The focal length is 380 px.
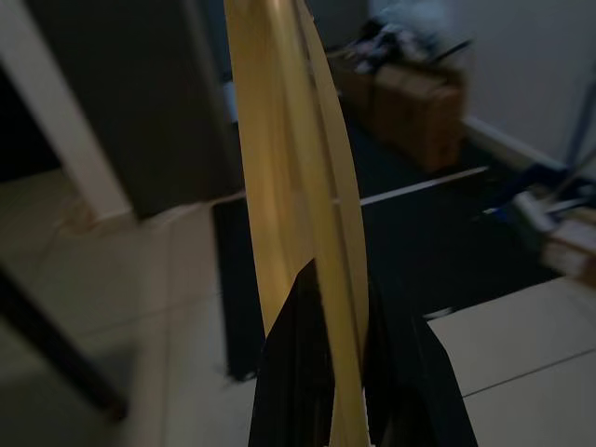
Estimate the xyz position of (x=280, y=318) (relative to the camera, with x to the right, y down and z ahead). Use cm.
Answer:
(-0.4, 2.0, 7.7)

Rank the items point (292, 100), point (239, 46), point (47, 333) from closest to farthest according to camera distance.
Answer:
point (292, 100) → point (239, 46) → point (47, 333)

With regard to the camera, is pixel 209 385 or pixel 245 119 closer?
pixel 245 119

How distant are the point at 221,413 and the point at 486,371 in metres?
0.605

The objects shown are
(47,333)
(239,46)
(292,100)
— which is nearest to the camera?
(292,100)

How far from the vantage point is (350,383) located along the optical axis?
67mm

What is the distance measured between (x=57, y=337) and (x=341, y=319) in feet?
3.029

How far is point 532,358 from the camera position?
2.777ft

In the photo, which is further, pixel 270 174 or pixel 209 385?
pixel 209 385

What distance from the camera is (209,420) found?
85.5 cm

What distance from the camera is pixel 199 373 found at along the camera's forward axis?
94.6 centimetres

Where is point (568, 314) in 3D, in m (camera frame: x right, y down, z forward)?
(0.649, 0.230, 0.907)

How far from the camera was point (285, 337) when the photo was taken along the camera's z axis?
2.77 inches

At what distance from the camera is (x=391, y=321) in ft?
0.235

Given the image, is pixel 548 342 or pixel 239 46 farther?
pixel 548 342

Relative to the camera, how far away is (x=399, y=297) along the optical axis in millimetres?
78

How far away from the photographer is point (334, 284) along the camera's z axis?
0.215 ft

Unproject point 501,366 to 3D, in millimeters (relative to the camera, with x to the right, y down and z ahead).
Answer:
(455, 332, 845)

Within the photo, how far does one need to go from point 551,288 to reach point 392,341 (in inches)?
43.91

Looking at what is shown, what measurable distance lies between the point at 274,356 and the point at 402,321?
0.99 inches

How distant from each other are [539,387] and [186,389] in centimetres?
79.6

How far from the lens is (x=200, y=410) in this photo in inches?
34.50

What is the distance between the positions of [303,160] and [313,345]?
0.107 ft
